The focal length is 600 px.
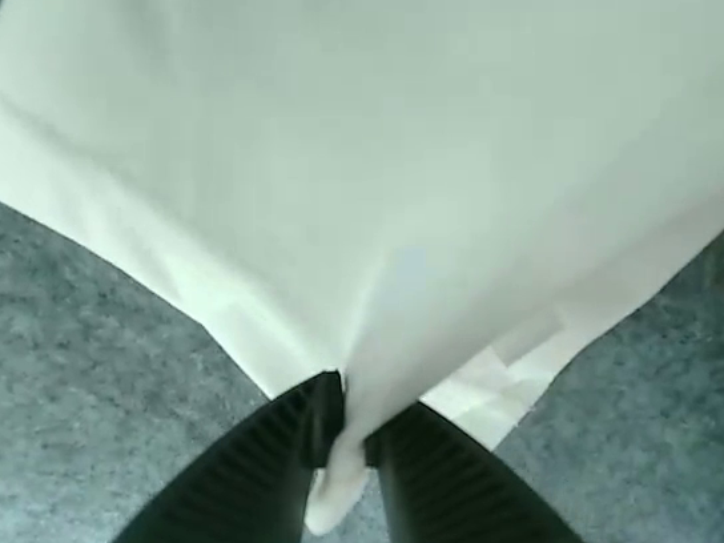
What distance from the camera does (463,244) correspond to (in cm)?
15.9

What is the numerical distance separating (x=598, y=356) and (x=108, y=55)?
0.479 ft

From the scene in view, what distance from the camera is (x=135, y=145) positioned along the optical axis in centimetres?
15.1

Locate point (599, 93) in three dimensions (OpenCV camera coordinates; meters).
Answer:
(0.060, -0.044, 0.151)

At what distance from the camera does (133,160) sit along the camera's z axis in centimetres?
15.1

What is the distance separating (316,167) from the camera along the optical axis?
15.5 cm

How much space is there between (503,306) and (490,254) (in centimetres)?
1.6

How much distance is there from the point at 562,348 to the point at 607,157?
5.4cm

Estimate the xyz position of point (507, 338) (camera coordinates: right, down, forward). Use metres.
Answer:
(0.042, 0.019, 0.171)

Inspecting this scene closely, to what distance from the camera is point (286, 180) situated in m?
0.156

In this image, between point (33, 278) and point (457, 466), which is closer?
point (457, 466)

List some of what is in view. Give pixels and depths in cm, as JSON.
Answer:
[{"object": "white shirt", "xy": [398, 143], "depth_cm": 15.4}]

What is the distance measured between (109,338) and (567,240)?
0.123 m

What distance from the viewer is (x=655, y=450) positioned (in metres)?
0.177

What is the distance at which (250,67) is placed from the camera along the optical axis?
14.7cm

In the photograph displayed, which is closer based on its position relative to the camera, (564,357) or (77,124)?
(77,124)

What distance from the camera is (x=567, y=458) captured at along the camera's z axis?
177 millimetres

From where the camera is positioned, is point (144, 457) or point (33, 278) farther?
point (144, 457)
